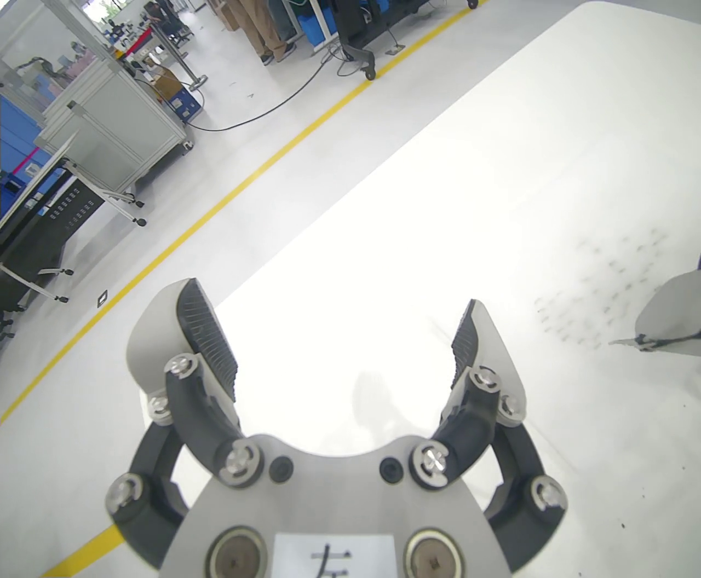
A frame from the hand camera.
Work out how far the surface at (146,181) is from the surface at (245,18). Answer in centimeters. Tell me briefly.
About 211 cm, straight-line.
distance the surface at (448,336) and the point located at (624,342)
Answer in centimeters. Tell me briefly.
Somewhere around 14 cm.
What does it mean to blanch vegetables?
Boil briefly, then cool in ice water
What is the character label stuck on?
The gripper's body
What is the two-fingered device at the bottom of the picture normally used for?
Gripping and picking up objects
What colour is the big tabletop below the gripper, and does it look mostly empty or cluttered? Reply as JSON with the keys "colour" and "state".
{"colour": "white", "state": "mostly empty"}
If I'm looking through this camera, how far away is the surface at (356,32) (centimeters)? Tell me briefly.
187 cm or so.
Which object, the point located at (624,342) or the surface at (109,294), has more distance to the camera? Tell me briefly.
The surface at (109,294), I'd say.
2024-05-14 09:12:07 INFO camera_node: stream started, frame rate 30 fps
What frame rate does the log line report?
30 fps
